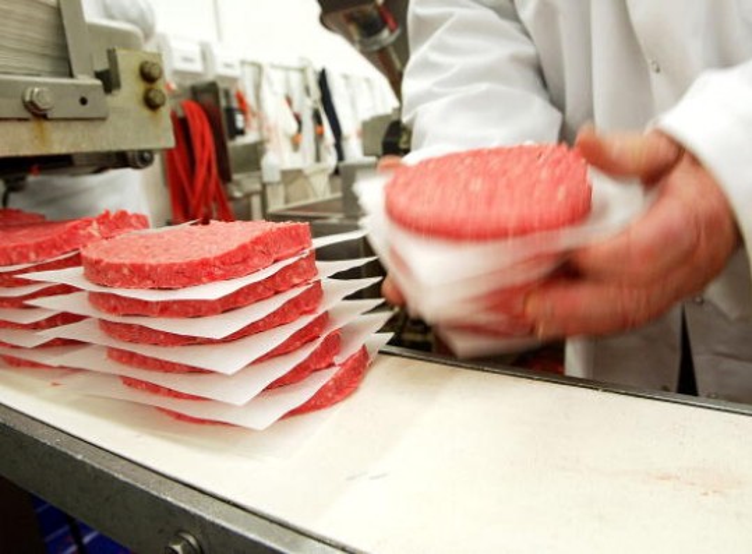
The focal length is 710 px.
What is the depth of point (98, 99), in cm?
49.5
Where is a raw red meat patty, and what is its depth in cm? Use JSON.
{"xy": [209, 306], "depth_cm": 34.7}
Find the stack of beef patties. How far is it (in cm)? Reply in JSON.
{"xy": [214, 268], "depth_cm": 34.5}
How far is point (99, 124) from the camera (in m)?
0.51
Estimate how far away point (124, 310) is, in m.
0.36
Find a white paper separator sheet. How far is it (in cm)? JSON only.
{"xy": [200, 289], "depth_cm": 33.7}
